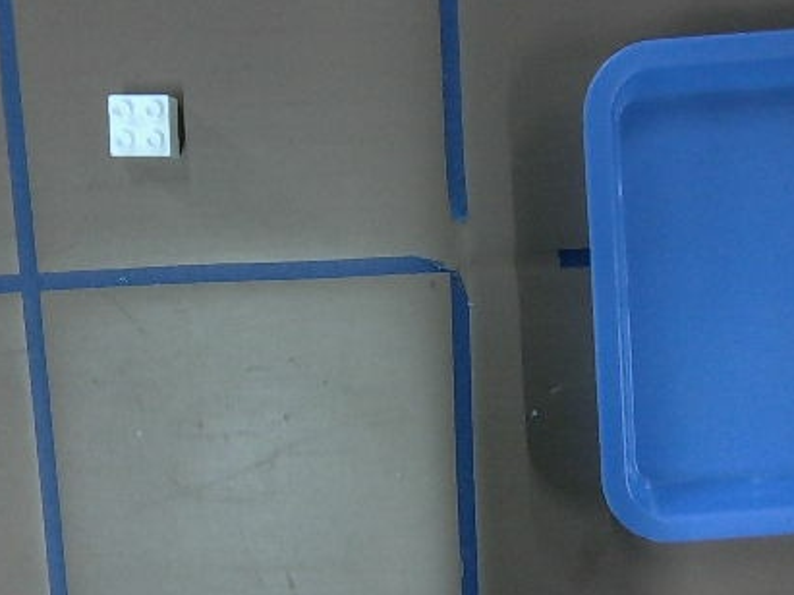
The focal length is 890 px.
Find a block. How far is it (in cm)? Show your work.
Location: (141, 120)
Opposite edges: (109, 126), (176, 126)
Span in pixels = 176 - 109 = 67 px
Physical span ≈ 3.5 cm
Depth = focal length · physical span / span in pixels = 890 · 3.5 / 67 = 46.5 cm
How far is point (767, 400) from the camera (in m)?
0.505
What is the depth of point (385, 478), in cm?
51.2
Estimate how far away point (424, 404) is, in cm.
50.6
